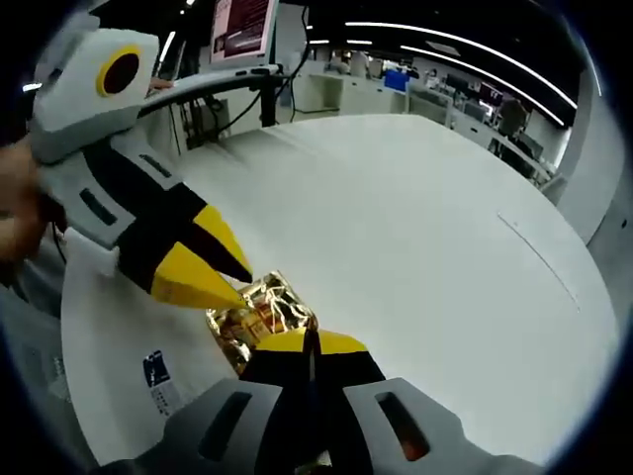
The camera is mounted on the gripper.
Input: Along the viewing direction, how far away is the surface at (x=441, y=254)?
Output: 18 centimeters.
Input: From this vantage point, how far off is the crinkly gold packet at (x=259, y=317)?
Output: 13 centimeters.
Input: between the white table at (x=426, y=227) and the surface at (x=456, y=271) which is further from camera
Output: The white table at (x=426, y=227).
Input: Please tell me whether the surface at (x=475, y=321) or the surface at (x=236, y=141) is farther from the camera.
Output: The surface at (x=236, y=141).
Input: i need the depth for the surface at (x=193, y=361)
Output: 10 centimeters.
